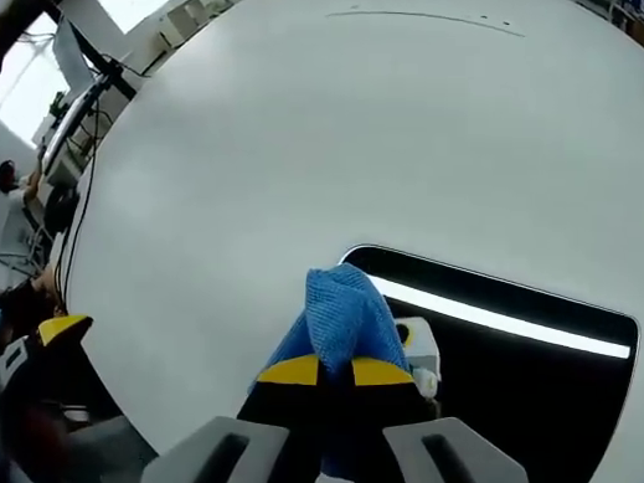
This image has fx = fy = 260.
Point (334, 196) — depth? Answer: Approximately 18.0 cm
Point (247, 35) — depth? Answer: Approximately 36.6 cm
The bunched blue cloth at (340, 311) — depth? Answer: Approximately 10.4 cm
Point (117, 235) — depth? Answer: Approximately 24.3 cm
